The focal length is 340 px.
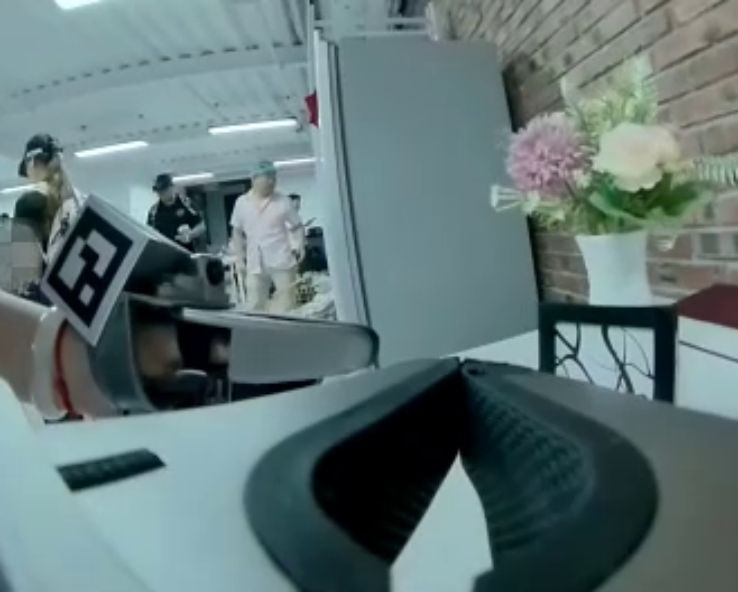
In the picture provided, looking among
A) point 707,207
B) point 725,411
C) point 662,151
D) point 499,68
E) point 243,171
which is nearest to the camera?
point 662,151

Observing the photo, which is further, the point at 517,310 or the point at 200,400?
the point at 517,310

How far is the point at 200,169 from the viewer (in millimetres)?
4118

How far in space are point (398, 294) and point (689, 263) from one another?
67.2 centimetres

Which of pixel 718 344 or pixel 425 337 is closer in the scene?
pixel 718 344

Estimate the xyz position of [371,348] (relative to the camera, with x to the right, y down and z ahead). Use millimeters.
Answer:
(1, 28, 191)

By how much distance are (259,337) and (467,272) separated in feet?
2.61

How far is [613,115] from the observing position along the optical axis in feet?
0.49

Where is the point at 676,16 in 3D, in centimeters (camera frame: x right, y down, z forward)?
(49.7, -43.1, 26.9)

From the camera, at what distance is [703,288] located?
42.5cm

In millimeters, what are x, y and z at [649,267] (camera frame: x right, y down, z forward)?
(563, -20, 546)

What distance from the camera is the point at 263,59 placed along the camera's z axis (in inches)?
115.69

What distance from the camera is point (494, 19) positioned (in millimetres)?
833

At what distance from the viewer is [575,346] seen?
0.804 feet

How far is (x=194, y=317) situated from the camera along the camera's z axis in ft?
0.59

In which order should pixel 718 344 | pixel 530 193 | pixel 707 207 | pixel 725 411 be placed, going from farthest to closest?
pixel 707 207 > pixel 718 344 > pixel 725 411 > pixel 530 193

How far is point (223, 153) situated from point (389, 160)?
3988 millimetres

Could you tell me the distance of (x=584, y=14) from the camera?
464 mm

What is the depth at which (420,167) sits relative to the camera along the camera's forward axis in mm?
838

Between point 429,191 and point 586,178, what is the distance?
27.80 inches

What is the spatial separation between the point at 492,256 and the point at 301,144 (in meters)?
3.75

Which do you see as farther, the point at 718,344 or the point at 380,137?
the point at 380,137

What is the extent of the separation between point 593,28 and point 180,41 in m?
3.69
